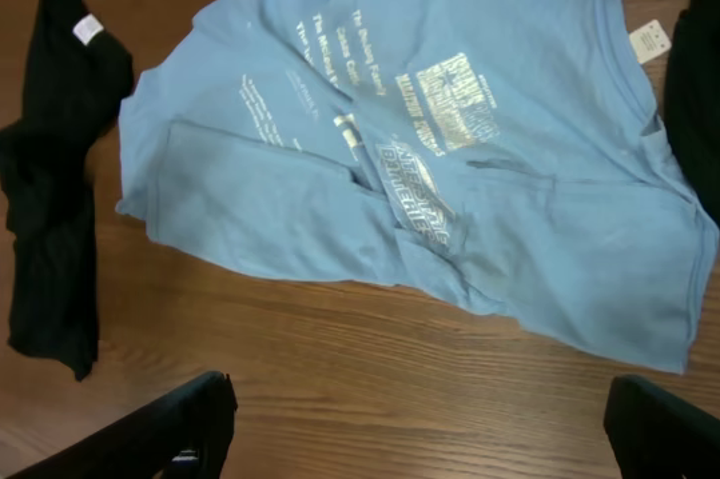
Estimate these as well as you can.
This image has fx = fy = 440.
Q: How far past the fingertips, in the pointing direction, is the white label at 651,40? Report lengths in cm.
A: Roughly 29.1cm ahead of the tips.
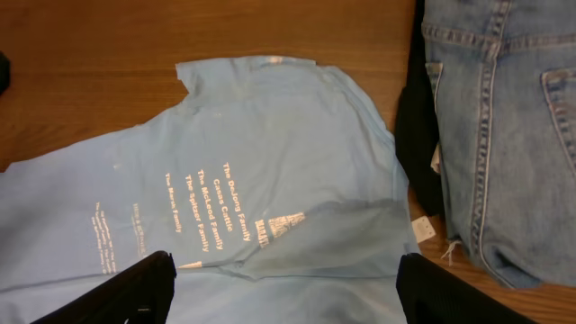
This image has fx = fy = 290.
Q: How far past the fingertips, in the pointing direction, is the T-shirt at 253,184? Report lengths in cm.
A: Roughly 28.2cm ahead of the tips.
